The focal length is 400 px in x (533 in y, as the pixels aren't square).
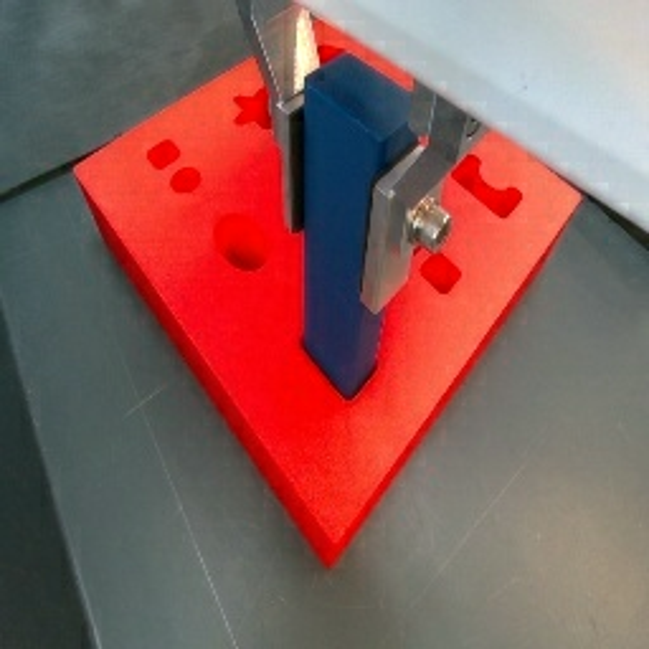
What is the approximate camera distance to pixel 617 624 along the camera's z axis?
19.4 centimetres

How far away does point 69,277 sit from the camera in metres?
0.269

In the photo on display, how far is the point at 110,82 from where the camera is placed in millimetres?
317

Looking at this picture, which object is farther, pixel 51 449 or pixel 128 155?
pixel 128 155

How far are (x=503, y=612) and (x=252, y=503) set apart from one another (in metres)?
0.132

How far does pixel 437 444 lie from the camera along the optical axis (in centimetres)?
23.0

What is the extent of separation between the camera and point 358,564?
0.201 metres

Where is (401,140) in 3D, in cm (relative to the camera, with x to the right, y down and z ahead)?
(2.4, -3.9, 11.1)

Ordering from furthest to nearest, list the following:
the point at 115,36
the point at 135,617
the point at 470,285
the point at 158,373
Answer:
the point at 115,36 → the point at 158,373 → the point at 470,285 → the point at 135,617

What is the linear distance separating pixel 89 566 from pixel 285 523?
9.8 centimetres

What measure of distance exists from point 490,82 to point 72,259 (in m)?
0.290

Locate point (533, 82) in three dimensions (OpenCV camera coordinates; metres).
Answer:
(0.034, -0.029, 0.062)

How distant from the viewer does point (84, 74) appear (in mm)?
308

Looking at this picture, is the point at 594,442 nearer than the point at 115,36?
Yes

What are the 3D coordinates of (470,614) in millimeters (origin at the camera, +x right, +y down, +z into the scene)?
(75, 106, 193)

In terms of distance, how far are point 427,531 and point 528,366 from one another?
11.0 cm

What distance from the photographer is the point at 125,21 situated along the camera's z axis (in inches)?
12.41

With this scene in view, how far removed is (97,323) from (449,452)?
0.745 ft

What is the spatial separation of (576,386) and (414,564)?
0.140m

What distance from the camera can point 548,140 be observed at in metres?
0.064

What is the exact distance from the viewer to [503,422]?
0.238m

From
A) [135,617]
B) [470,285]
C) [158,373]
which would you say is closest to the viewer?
[135,617]

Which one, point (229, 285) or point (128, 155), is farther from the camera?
point (128, 155)
